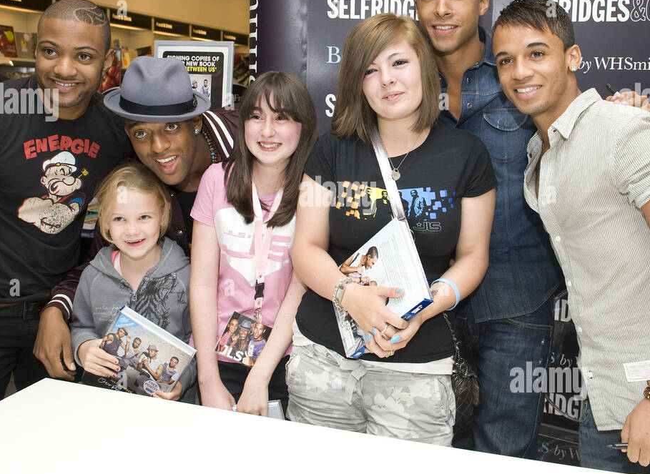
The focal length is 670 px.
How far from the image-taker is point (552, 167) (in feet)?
5.86

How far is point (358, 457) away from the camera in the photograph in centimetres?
123

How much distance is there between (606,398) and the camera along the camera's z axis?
1.72 m

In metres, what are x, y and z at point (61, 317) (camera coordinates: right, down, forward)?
(-0.89, 0.27, 2.29)

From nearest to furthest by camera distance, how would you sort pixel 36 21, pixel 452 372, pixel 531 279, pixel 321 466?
pixel 321 466 → pixel 452 372 → pixel 531 279 → pixel 36 21

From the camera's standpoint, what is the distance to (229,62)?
124 inches

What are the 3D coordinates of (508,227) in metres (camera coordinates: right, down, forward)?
(0.65, -0.03, 2.36)

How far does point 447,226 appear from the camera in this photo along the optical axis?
74.5 inches

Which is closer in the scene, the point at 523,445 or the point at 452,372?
the point at 452,372

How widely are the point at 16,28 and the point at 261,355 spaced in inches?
296

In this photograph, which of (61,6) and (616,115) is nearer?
(616,115)

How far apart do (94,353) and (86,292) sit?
10.5 inches

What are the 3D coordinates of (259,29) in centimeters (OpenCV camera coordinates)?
(-29, -91, 296)

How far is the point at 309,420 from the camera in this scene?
6.46 feet

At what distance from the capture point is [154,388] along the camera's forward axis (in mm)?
2061

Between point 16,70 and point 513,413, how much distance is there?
727 cm

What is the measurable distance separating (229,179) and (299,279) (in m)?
0.40

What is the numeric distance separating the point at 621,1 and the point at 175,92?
1763mm

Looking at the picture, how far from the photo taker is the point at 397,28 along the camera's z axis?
6.36ft

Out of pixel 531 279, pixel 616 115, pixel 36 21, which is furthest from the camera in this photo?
pixel 36 21

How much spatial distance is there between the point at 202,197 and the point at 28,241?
0.68 meters

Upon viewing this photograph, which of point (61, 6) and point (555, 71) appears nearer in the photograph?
point (555, 71)

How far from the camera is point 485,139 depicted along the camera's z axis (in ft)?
7.79
